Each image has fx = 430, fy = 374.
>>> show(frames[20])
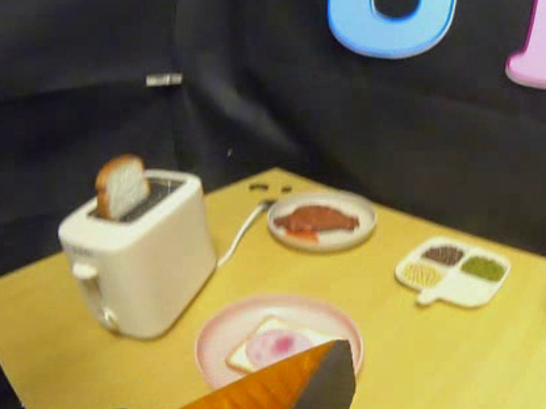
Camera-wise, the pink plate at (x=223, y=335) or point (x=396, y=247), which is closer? the pink plate at (x=223, y=335)
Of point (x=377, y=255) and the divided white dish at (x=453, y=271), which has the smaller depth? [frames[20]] the divided white dish at (x=453, y=271)
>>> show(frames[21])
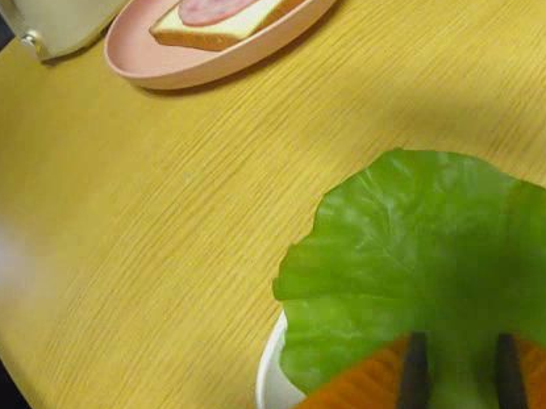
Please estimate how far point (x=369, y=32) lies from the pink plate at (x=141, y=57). 18.2 cm
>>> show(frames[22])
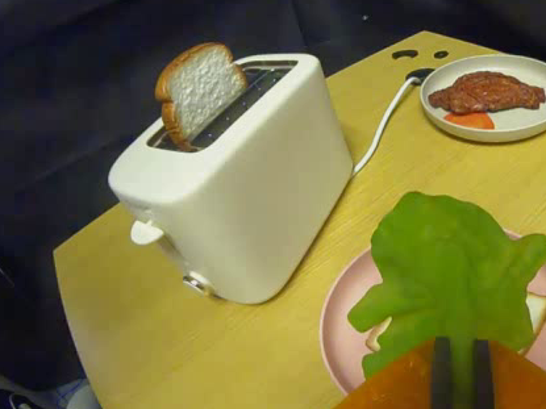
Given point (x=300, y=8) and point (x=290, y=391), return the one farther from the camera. point (x=300, y=8)
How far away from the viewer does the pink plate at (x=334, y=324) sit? 32.4 cm
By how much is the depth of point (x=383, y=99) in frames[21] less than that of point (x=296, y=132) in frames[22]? 14.9 cm
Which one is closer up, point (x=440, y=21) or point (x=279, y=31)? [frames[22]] point (x=440, y=21)
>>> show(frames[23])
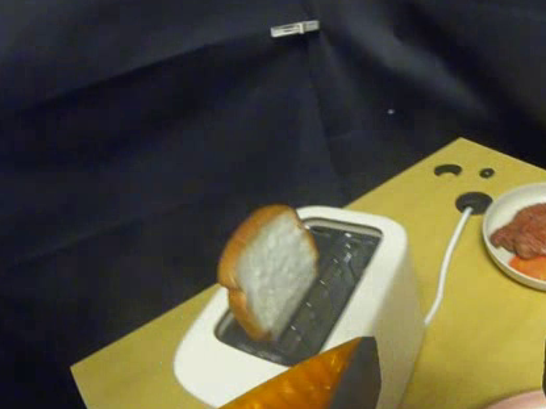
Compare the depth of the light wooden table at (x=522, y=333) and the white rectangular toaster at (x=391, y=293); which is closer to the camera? the white rectangular toaster
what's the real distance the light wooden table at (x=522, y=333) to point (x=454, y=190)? 29.8 cm
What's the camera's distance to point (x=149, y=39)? 72.1 cm
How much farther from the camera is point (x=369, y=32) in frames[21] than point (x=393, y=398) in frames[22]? 16.3 cm
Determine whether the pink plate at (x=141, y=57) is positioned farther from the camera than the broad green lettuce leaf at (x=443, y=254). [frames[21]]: yes
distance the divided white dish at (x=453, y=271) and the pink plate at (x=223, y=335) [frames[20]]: 35.5 cm
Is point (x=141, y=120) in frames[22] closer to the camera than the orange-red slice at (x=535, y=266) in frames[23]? no
